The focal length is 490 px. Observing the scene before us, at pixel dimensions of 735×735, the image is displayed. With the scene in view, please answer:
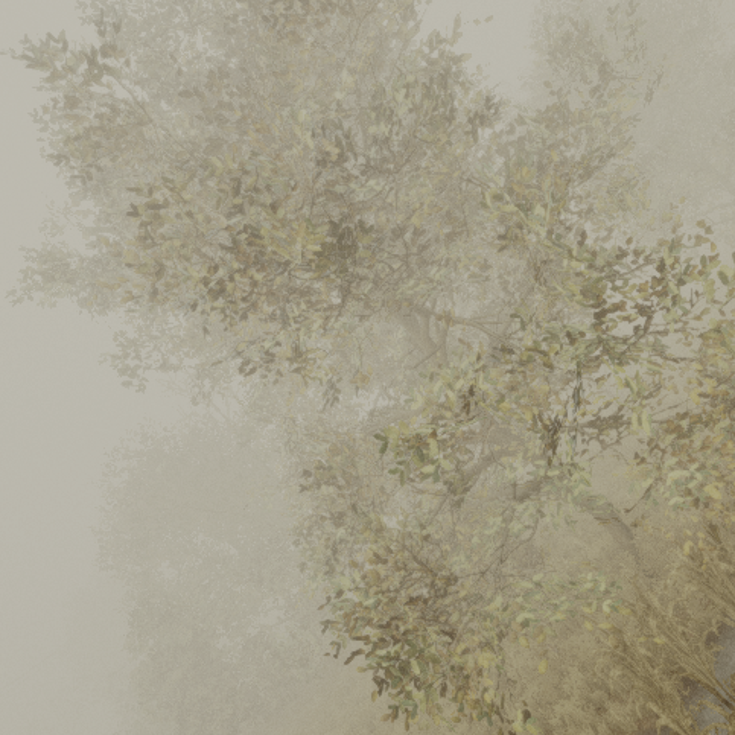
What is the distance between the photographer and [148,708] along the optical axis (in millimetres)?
18570

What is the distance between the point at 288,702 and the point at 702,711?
17.1 metres

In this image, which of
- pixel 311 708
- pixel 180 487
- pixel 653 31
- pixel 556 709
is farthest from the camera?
pixel 180 487

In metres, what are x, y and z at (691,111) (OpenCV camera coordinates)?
(11.98, -9.47, 17.72)

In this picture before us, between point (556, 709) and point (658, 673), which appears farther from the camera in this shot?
point (556, 709)

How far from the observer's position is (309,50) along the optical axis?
19.1 ft

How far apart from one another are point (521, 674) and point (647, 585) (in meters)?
2.84

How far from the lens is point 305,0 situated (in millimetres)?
5531

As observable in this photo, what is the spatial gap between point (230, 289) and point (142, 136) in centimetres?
308

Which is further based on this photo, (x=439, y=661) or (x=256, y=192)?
(x=439, y=661)

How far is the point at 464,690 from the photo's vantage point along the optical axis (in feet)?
19.6

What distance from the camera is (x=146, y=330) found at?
1159 cm

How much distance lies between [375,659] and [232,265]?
4.74 m

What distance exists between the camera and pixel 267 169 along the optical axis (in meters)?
6.50

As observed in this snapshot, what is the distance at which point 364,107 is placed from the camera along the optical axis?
7.05m

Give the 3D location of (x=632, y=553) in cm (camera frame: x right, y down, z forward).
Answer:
(509, 356, 934)

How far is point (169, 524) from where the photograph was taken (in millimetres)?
19770

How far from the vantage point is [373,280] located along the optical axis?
23.4 ft

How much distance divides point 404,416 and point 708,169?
1506 centimetres

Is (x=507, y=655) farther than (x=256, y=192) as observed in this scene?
Yes

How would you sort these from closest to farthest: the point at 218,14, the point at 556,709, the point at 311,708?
the point at 556,709, the point at 218,14, the point at 311,708

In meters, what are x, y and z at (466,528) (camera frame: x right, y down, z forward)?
(1.93, 3.13, 9.50)
